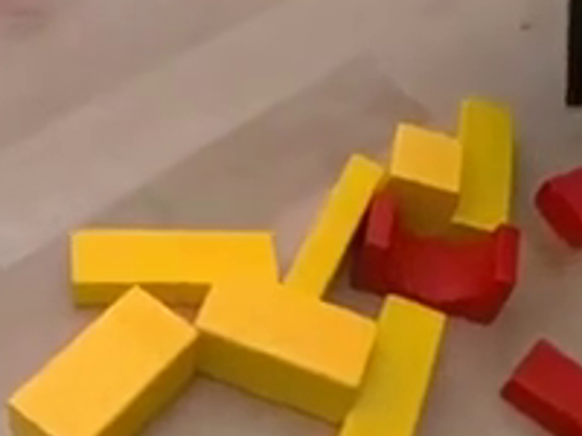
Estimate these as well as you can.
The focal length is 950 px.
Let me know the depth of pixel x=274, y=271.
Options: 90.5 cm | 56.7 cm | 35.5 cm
35.5 cm
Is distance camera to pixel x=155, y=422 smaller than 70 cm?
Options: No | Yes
Yes
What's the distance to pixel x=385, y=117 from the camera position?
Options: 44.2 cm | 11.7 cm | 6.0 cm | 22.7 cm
44.2 cm
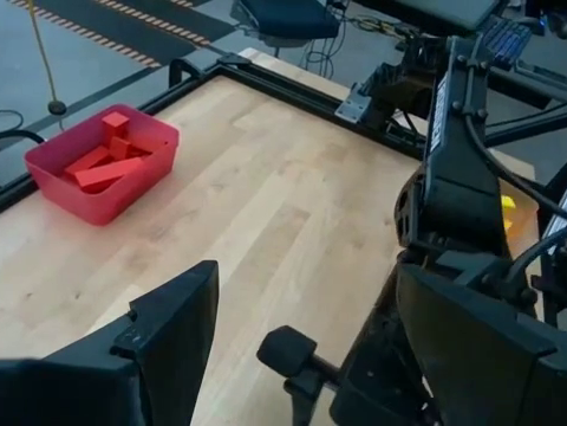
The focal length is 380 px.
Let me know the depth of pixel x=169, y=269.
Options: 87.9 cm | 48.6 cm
48.6 cm
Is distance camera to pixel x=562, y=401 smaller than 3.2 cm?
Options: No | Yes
No
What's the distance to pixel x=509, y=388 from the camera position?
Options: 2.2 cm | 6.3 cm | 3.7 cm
6.3 cm
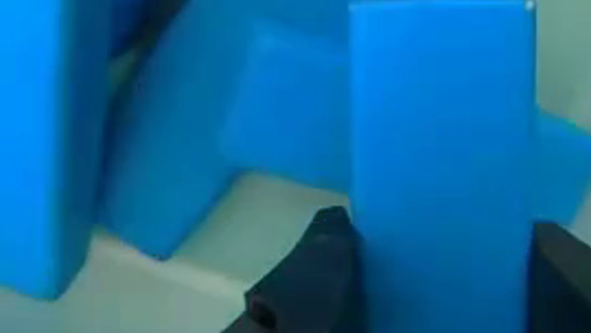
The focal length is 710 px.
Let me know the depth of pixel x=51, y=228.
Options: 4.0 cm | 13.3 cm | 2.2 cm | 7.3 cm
13.3 cm
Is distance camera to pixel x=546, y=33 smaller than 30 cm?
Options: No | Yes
Yes
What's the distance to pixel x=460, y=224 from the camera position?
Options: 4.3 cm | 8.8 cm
8.8 cm
